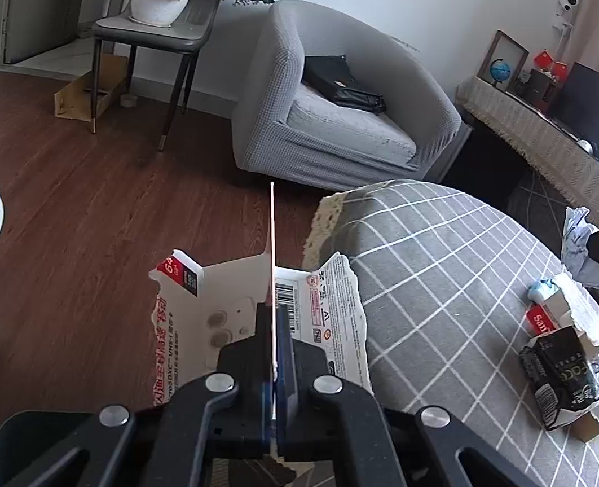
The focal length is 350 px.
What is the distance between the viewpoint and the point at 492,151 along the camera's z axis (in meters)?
1.464

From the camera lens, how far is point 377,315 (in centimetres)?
20.6

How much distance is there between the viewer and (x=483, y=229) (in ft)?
1.256

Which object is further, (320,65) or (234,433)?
(320,65)

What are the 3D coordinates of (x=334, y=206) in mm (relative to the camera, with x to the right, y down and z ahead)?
(37, -38, 358)

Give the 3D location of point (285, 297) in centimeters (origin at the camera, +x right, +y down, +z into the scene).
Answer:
(-0.6, 2.2, 14.3)

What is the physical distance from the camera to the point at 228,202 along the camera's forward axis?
3.611 feet

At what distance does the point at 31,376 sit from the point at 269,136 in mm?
881

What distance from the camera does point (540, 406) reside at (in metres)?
0.190

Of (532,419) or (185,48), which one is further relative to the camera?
(185,48)

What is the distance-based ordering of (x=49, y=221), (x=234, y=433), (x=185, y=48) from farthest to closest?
(x=185, y=48) → (x=49, y=221) → (x=234, y=433)

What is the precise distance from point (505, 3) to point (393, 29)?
66.4cm

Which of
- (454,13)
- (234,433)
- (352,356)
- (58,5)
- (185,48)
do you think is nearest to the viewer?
(234,433)

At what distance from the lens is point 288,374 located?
0.088 meters

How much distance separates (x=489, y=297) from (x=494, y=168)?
1.544 metres

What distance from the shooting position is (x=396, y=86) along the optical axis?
4.011 ft

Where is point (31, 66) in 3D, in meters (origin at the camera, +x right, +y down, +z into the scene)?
(-1.537, -1.018, 1.358)

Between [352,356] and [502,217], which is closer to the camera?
[352,356]

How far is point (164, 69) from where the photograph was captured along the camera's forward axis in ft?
4.573

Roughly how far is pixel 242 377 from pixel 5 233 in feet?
3.073

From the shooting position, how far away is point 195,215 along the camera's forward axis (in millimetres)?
1001

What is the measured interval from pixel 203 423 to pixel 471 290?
0.265m

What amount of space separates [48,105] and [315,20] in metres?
1.215
